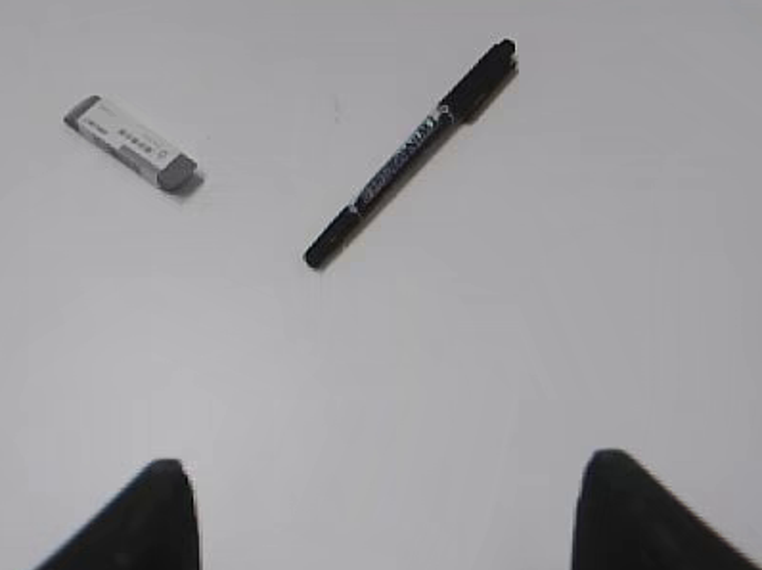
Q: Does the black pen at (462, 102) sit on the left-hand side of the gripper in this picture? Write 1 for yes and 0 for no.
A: 0
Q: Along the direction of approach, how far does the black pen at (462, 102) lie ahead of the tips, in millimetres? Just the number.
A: 299
